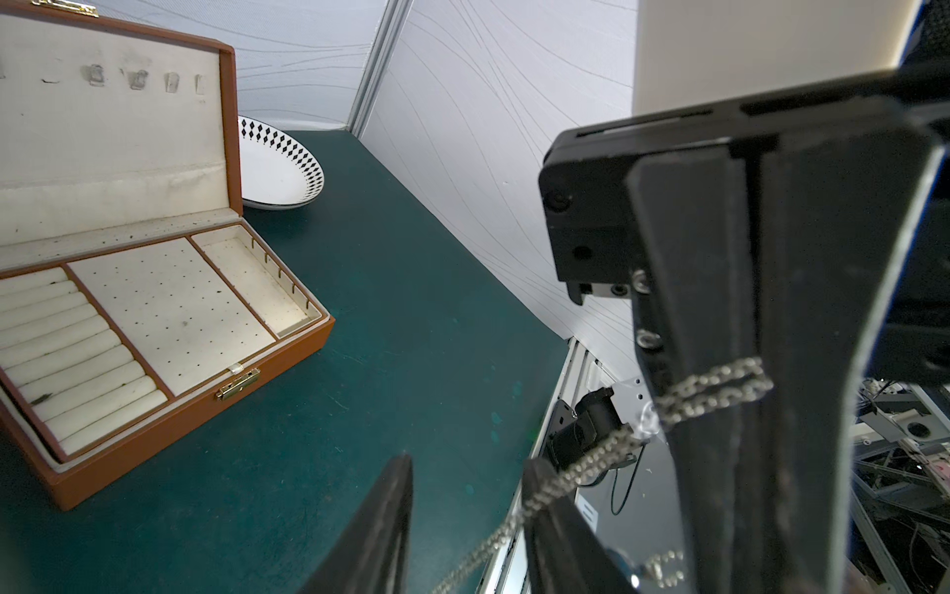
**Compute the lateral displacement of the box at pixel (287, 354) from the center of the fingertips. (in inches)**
7.7 inches left

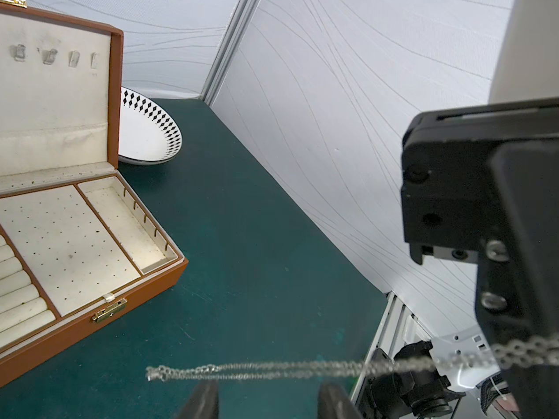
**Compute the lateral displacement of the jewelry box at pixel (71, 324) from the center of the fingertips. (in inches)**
7.7 inches left

